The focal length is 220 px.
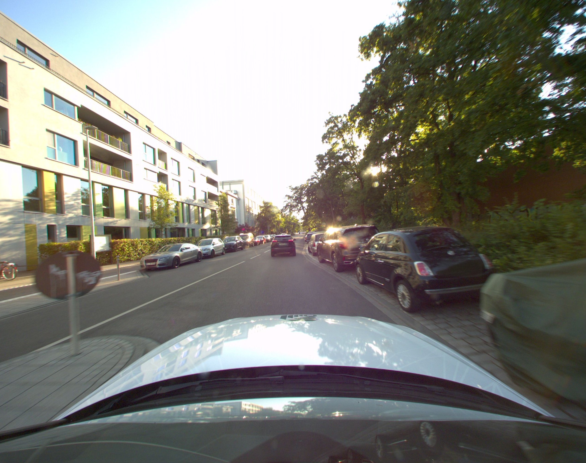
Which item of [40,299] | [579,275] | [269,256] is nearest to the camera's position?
[579,275]

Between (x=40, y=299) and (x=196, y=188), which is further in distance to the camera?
(x=196, y=188)

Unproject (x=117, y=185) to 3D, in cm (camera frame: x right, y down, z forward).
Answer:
(-1669, -435, 2140)

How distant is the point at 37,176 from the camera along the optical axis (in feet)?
50.5

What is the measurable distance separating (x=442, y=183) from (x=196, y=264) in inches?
569

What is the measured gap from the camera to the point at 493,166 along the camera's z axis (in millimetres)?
8885

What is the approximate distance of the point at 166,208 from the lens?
79.2 ft

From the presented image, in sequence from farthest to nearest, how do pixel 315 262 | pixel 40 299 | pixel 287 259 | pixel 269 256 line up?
pixel 269 256, pixel 287 259, pixel 315 262, pixel 40 299

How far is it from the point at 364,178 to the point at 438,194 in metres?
3.78

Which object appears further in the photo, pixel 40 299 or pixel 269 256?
pixel 269 256

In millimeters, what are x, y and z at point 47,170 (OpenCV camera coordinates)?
(-17048, -4166, 15619)

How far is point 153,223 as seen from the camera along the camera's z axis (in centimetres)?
2630

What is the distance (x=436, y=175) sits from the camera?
10.0 m

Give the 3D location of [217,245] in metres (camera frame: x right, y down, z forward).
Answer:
(-6.36, 1.20, 18.97)

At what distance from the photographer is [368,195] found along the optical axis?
1517 centimetres

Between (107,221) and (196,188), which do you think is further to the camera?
(196,188)

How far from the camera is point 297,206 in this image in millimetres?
74455

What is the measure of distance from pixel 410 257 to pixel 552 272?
2.10m

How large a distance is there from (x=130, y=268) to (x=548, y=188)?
3399cm

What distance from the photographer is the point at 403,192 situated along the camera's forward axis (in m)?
10.5

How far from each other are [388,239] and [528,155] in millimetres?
8651

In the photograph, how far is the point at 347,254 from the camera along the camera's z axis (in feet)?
25.3

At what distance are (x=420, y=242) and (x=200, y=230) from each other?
38.2 metres
